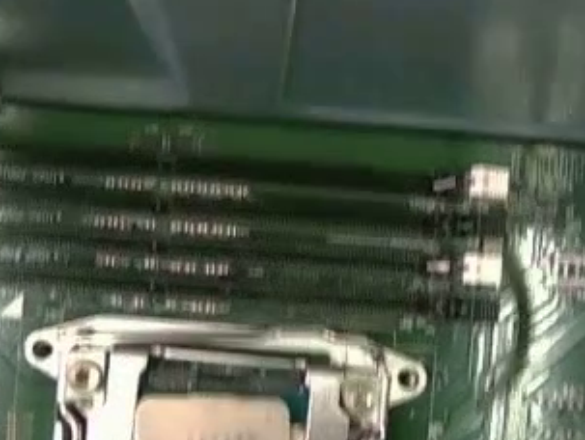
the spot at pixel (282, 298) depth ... 19.5 cm
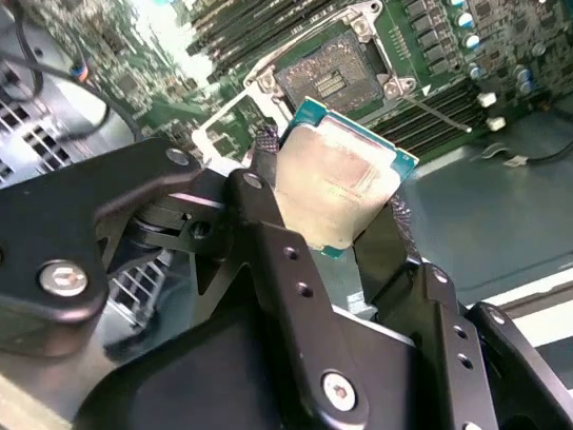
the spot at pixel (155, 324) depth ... 36.1 cm
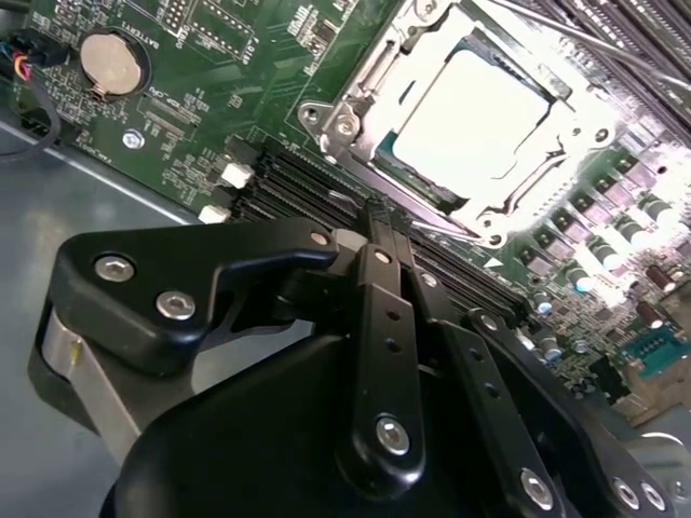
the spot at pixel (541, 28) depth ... 13.9 cm
